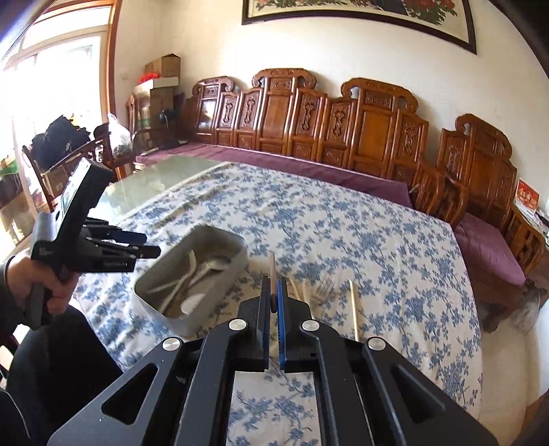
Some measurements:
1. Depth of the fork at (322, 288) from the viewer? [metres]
~0.372 metres
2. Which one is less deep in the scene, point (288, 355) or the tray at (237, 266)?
Point (288, 355)
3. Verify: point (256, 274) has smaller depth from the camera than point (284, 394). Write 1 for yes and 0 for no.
0
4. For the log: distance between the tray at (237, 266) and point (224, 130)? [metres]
~1.595 metres
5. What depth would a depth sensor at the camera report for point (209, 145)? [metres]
~1.677 metres
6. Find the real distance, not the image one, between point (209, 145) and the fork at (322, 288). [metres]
~1.688 metres
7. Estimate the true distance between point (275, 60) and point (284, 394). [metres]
~1.830 metres
